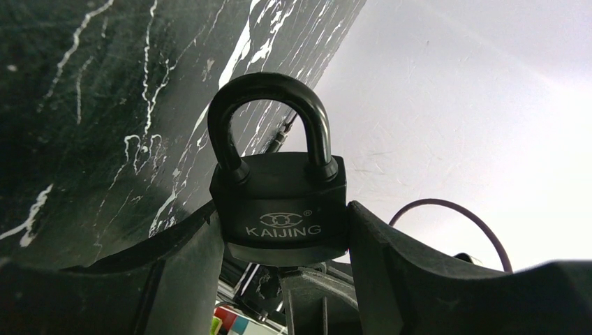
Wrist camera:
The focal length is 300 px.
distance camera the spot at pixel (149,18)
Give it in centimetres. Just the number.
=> 6
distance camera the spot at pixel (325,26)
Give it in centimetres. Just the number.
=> 29
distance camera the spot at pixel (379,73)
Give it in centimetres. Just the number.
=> 63
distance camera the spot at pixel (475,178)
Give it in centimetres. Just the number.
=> 64
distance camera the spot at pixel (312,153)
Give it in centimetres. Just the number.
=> 11
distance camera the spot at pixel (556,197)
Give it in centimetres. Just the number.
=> 63
